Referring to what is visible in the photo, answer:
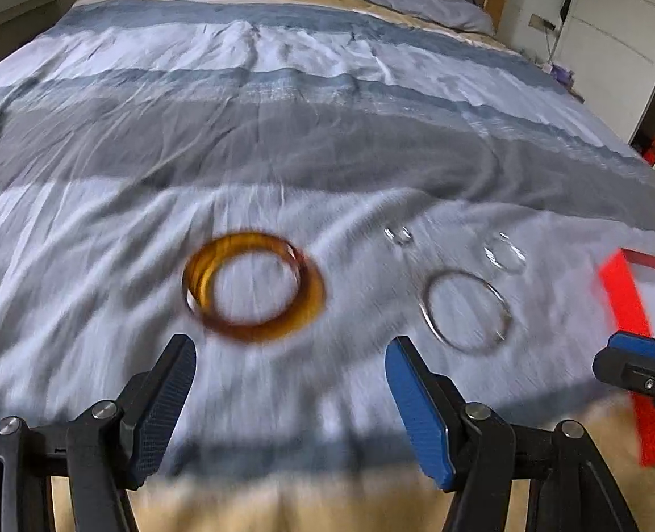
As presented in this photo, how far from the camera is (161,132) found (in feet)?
0.949

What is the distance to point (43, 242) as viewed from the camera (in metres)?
0.184

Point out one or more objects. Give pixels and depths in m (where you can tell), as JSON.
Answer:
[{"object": "silver bangle", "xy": [464, 312]}, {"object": "clear bracelet", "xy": [505, 252]}, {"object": "red box", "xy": [624, 295]}, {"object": "bed", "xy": [225, 90], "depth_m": 0.364}, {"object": "amber bangle", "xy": [253, 287]}, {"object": "small clear ring", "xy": [399, 236]}]

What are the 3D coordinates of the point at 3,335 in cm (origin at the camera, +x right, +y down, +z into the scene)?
(-18.6, 4.5, 13.5)

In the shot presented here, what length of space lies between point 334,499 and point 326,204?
19.8 centimetres

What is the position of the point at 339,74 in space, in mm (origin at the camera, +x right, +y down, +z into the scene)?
(24, -277, 454)

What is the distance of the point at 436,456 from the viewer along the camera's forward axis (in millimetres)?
71

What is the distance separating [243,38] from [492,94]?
47.7 centimetres

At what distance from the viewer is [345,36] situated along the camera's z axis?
65.0 cm

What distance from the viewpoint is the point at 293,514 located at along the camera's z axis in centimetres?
13.0

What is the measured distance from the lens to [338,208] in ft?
0.853

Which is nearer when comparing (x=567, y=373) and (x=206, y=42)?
(x=567, y=373)

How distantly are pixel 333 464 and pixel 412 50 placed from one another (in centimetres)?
80.3

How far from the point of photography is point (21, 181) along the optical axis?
0.707 feet

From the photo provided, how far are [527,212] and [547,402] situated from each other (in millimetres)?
203

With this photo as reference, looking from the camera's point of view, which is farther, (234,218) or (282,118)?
(282,118)

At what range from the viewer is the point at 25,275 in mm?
164

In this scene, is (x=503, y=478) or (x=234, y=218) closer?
(x=503, y=478)
